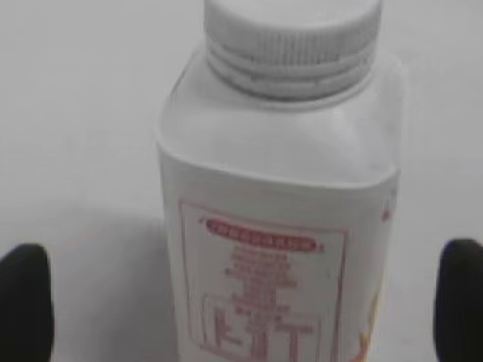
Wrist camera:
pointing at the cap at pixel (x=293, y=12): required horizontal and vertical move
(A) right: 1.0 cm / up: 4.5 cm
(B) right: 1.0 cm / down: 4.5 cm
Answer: A
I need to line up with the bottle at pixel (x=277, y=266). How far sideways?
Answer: Right: 0.8 cm.
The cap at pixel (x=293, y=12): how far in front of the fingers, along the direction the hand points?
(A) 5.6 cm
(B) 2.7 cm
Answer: B
